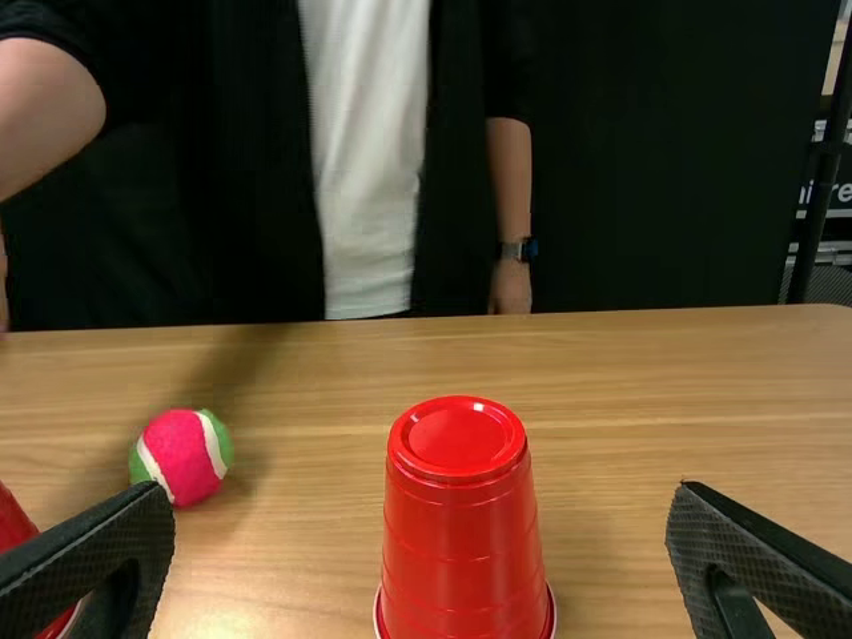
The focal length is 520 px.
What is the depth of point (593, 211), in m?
0.729
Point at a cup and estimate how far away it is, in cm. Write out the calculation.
Location: (462, 566)
Edge pixels: (385, 517), (537, 517)
Size in the image = 537 − 385 = 152 px
True size ≈ 6.9 cm
Distance = focal length × true size / size in the image = 520 × 6.9 / 152 = 23.6 cm
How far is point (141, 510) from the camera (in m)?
0.086
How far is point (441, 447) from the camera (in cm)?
22.8
